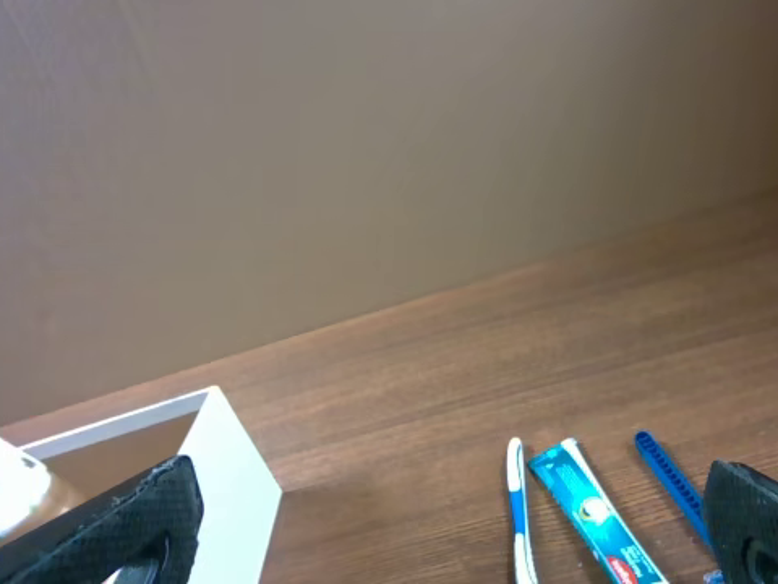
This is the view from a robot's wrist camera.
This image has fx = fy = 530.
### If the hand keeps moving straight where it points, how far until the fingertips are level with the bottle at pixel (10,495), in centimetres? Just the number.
14.1

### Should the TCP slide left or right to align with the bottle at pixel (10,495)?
left

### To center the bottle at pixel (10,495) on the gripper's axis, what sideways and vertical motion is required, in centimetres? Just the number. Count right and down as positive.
[-25.1, 15.1]

